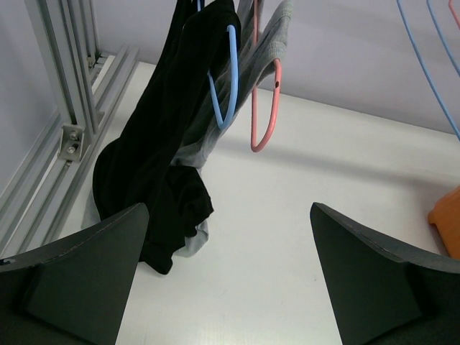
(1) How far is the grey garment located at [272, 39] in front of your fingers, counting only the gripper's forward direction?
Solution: Roughly 0.121 meters.
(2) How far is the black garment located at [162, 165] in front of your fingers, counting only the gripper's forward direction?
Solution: Roughly 0.096 meters.
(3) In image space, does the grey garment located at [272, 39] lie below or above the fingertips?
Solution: The grey garment located at [272, 39] appears above the fingertips in the picture.
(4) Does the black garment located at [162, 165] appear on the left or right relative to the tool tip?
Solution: That's left.
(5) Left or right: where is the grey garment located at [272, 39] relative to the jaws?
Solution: Right!
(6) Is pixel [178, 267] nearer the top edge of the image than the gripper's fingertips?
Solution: No.
